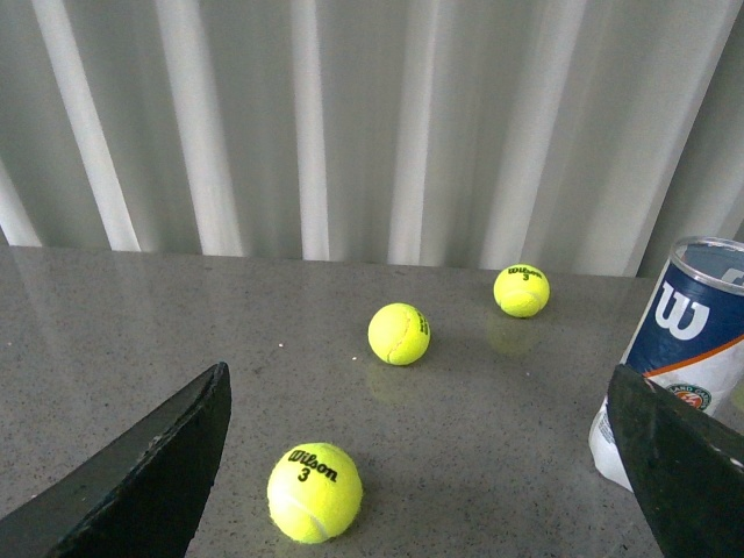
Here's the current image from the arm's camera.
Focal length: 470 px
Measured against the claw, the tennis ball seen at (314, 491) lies left.
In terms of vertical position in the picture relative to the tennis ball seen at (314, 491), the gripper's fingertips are further up.
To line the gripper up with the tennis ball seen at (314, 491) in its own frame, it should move 0.05 metres left and 0.21 metres down.
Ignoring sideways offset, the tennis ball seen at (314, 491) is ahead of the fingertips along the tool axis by 0.12 metres.
